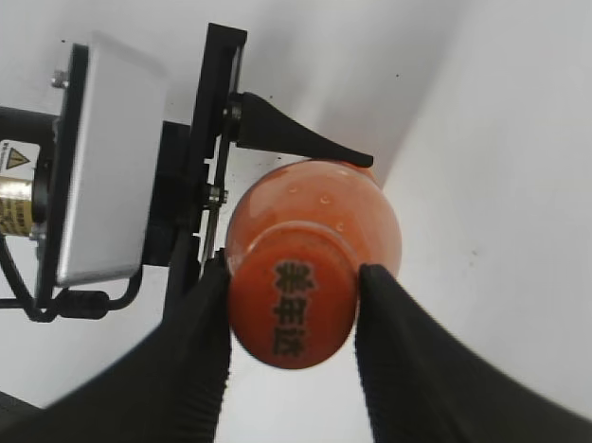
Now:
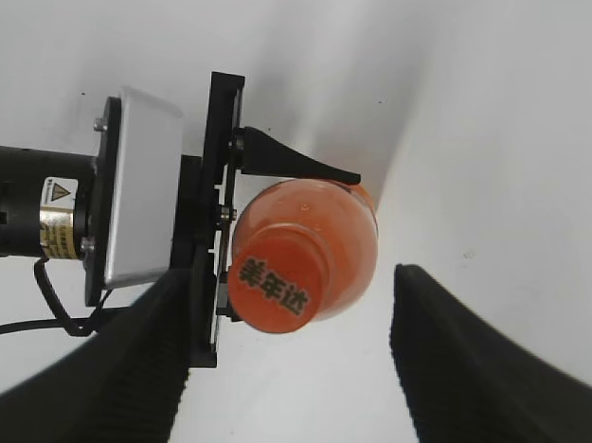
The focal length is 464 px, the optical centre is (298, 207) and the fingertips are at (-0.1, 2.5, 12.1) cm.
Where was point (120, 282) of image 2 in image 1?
[77, 281]
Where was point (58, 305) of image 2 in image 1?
[19, 282]
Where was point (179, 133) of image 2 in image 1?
[161, 97]
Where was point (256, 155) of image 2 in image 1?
[255, 127]
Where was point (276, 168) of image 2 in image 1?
[279, 143]
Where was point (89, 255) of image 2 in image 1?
[40, 244]
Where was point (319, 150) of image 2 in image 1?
[325, 124]
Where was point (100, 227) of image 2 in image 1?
[53, 212]
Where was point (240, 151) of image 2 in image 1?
[236, 121]
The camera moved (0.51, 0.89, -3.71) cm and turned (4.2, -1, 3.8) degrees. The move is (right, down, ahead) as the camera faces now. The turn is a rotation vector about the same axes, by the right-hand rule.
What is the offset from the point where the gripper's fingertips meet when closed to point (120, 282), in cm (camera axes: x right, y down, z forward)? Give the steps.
Same point in image 1: (77, 281)
Lens distortion: small
Corrected for the turn = (77, 281) rotated by (-4.2, 1, -3.8) degrees = (90, 330)
Shift in y = 330 − 282 = 48 px
Pixels from centre = 330 − 207 = 123 px
Depth = (focal length × move down − pixels from centre × move ahead) / shift = (464 × 0.89 − 123 × (-3.71)) / 48 = (412.96 − (-456.33)) / 48 = 869.29 / 48 = 18.1 cm
Right of the camera = (x − centre x) × depth / focal length = (120 − 298) × 18.1 / 464 = -6.9 cm
Down from the camera = (y − centre y) × depth / focal length = (282 − 207) × 18.1 / 464 = 2.9 cm
Offset = (right, down, depth) − fingertips = (-6.9, 2.9, 18.1) − (-0.1, 2.5, 12.1) = (-6.8, 0.4, 6.0) cm
Would closing now pinch that exact spot? no
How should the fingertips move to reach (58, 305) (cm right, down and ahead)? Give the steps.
Same point in image 1: (19, 282)
Lens distortion: small
Corrected for the turn = (19, 282) rotated by (-4.2, 1, -3.8) degrees = (32, 335)
Shift in y = 335 − 305 = 30 px
Pixels from centre = 335 − 207 = 128 px
Depth = (focal length × move down − pixels from centre × move ahead) / shift = (464 × 0.89 − 128 × (-3.71)) / 30 = (412.96 − (-474.88)) / 30 = 887.84 / 30 = 29.6 cm
Right of the camera = (x − centre x) × depth / focal length = (58 − 298) × 29.6 / 464 = -15.3 cm
Down from the camera = (y − centre y) × depth / focal length = (305 − 207) × 29.6 / 464 = 6.3 cm
Offset = (right, down, depth) − fingertips = (-15.3, 6.3, 29.6) − (-0.1, 2.5, 12.1) = (-15.2, 3.8, 17.5) cm
Would closing now pinch that exact spot? no
